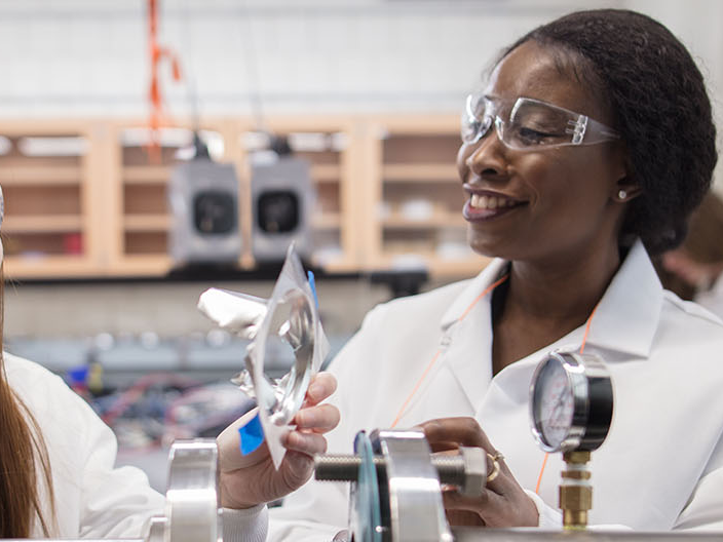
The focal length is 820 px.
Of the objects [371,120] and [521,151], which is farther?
[371,120]

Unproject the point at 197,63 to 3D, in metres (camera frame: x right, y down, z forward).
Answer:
(-0.90, -1.14, 4.43)

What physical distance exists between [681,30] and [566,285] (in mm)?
3597

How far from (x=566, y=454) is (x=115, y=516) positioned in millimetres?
630

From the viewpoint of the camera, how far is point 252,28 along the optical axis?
4475 millimetres

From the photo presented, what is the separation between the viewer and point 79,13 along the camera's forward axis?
170 inches

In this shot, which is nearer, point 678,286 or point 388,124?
point 678,286

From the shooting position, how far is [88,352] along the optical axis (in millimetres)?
3781

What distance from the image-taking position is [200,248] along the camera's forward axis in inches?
102

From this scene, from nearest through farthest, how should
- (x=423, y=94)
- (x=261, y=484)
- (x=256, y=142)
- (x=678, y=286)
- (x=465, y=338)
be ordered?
(x=261, y=484), (x=465, y=338), (x=678, y=286), (x=256, y=142), (x=423, y=94)

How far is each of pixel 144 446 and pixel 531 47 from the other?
6.85ft

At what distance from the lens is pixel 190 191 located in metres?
2.57

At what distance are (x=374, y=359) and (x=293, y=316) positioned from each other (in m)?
0.58

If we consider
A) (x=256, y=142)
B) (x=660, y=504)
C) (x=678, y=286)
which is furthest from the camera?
(x=256, y=142)

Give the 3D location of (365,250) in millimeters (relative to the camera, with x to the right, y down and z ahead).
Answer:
(11, -102, 4214)

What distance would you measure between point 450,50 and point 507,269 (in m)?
3.59

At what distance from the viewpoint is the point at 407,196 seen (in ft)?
14.4

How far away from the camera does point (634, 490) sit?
96 cm

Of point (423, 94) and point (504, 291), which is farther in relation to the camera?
point (423, 94)

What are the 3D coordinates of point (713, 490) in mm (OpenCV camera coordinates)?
(376, 237, 944)

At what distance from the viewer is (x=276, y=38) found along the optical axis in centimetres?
449

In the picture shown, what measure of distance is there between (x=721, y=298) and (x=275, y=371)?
1.50 meters

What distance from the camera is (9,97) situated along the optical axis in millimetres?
4282
